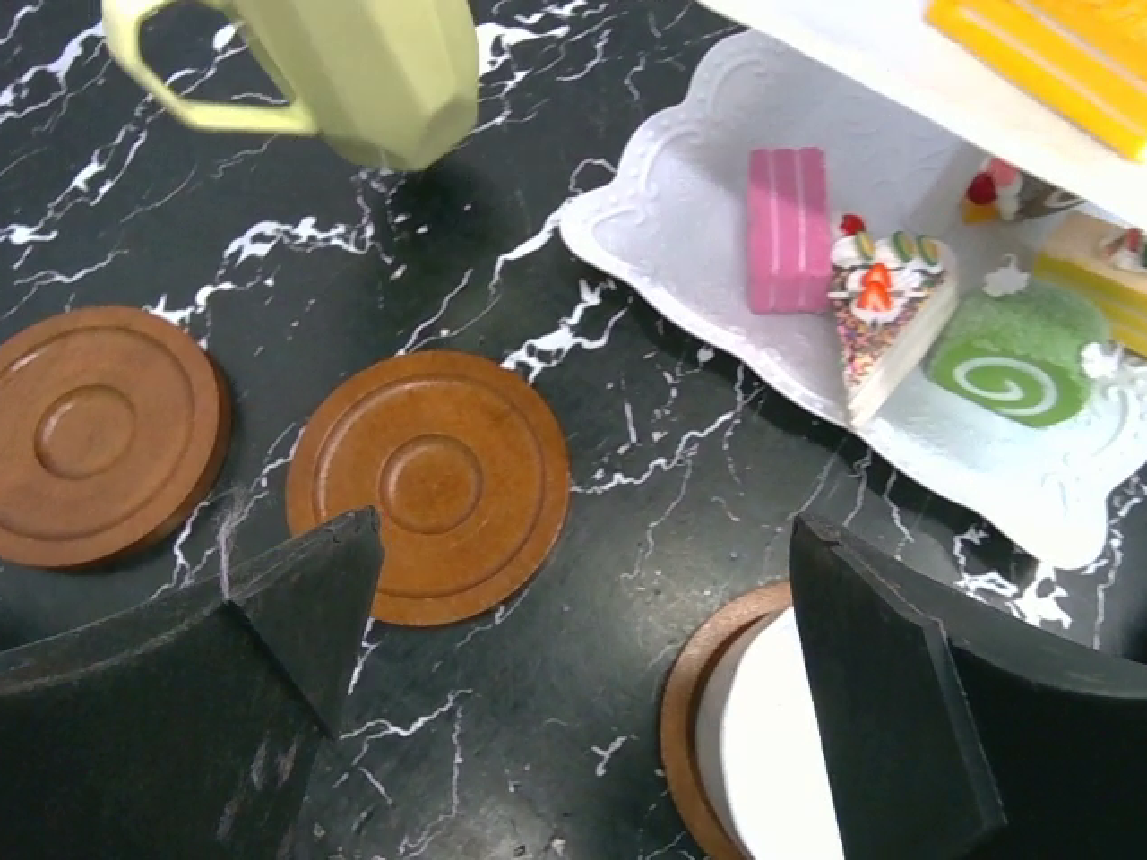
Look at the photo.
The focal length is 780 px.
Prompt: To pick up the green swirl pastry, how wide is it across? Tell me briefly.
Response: 5.2 cm

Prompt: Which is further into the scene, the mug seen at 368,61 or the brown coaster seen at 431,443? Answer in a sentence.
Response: I'd go with the brown coaster.

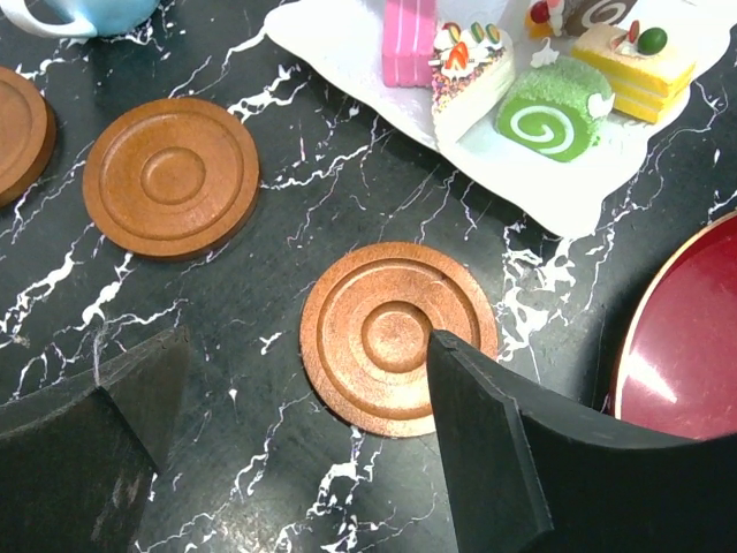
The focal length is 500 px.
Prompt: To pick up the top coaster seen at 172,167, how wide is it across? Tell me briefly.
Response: 10.8 cm

